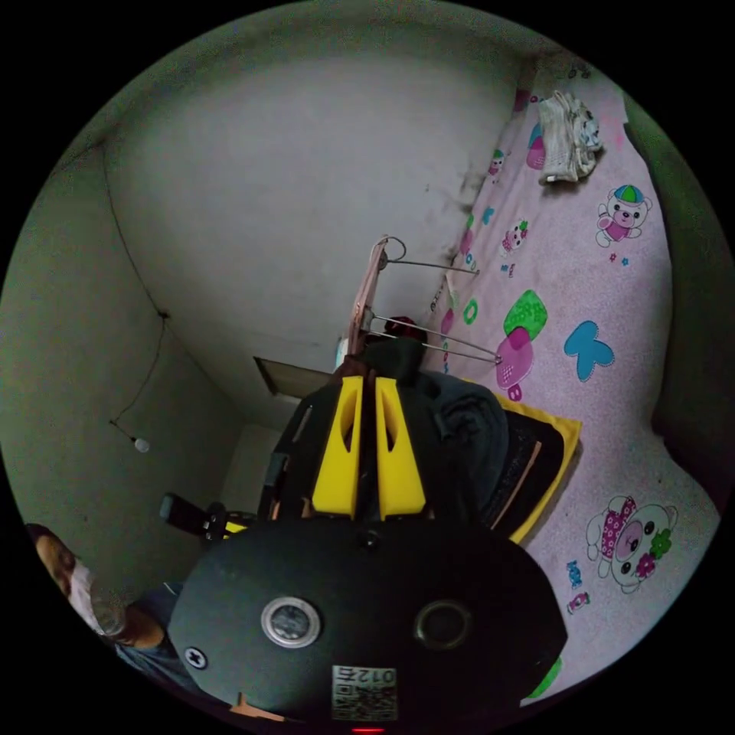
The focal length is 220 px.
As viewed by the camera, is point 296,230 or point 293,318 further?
point 293,318

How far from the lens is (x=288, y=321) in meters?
1.38

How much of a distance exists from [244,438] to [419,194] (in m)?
4.43

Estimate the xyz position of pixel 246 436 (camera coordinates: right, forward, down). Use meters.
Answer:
(-2.392, 3.682, 1.235)

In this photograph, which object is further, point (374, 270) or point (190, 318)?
point (190, 318)

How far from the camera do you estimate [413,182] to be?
0.62 m

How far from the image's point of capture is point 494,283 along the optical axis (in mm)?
511

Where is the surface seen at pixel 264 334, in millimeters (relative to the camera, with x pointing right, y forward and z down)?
(-803, 1523, -299)

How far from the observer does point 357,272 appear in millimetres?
1011

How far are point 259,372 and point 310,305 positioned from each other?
3.989ft

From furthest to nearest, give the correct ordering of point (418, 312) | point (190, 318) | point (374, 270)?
point (190, 318)
point (418, 312)
point (374, 270)

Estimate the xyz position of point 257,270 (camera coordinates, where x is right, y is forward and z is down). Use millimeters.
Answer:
(-635, 1050, -583)

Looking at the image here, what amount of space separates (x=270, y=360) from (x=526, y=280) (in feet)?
6.43

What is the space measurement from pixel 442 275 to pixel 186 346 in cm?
262.4

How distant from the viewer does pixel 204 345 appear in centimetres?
183.4

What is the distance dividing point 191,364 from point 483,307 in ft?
10.14

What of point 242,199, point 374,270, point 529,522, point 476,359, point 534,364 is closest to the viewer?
point 529,522

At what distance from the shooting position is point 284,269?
103.6cm

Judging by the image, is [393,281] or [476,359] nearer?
[476,359]

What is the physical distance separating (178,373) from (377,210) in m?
2.75

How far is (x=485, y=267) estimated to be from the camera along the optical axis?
0.57 m

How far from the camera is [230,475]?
3255 mm

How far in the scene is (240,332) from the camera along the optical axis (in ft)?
5.12
